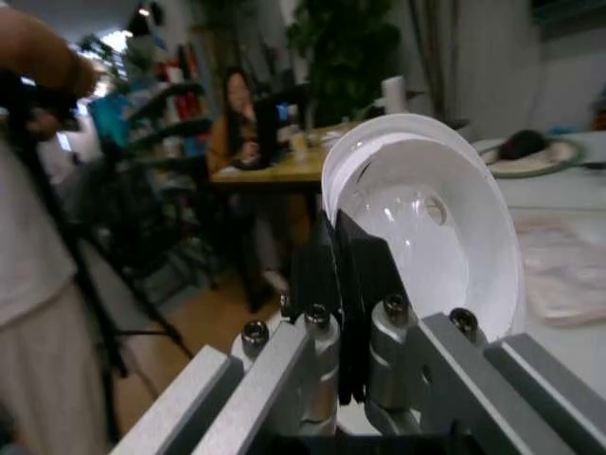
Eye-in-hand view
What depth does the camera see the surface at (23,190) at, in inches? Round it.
approximately 28 inches
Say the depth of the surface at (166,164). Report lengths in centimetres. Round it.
approximately 305 centimetres
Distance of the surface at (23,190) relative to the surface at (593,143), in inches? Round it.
approximately 49 inches
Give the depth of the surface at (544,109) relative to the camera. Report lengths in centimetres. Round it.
approximately 202 centimetres
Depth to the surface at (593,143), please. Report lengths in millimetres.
approximately 621 millimetres
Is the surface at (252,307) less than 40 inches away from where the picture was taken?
nope
